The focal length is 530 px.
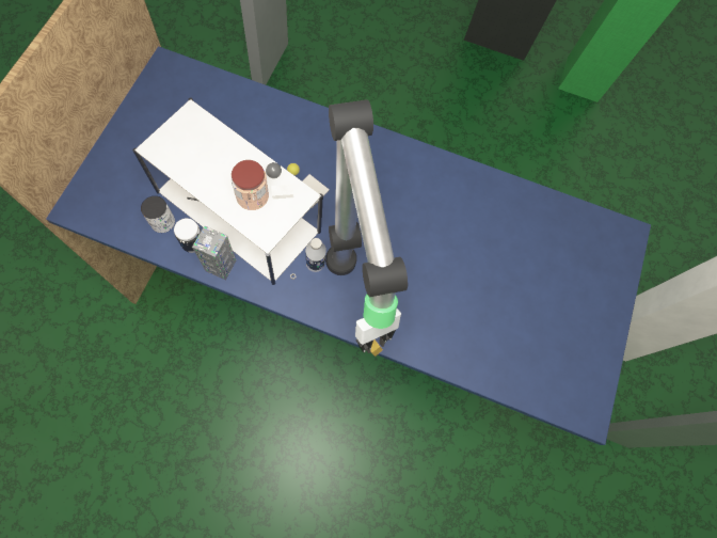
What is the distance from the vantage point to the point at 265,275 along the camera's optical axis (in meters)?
1.574

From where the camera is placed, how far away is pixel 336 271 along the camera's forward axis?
1.572 metres

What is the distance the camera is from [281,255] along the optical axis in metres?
1.600

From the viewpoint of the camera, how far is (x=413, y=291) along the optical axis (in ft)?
5.269

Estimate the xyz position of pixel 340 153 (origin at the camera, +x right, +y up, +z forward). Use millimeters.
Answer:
(-38, 245, 1124)

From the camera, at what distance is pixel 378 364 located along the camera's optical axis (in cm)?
244.8

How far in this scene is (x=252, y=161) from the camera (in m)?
1.296

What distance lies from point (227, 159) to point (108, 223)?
470mm

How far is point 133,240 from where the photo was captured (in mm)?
1580

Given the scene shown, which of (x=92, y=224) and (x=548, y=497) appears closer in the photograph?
(x=92, y=224)

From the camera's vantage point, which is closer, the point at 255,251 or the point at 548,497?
the point at 255,251

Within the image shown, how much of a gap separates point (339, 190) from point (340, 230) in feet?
0.515

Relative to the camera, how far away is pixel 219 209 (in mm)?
1377

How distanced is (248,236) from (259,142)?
0.501 m

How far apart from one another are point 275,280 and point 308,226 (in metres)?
0.199

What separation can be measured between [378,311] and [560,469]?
5.573 feet

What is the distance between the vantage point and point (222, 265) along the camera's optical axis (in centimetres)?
147.2

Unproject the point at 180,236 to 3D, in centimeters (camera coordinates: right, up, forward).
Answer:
(-50.7, 9.3, 149.0)

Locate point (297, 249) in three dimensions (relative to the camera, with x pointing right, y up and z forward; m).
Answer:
(-0.188, 0.060, 1.611)

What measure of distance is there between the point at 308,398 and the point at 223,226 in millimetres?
1052
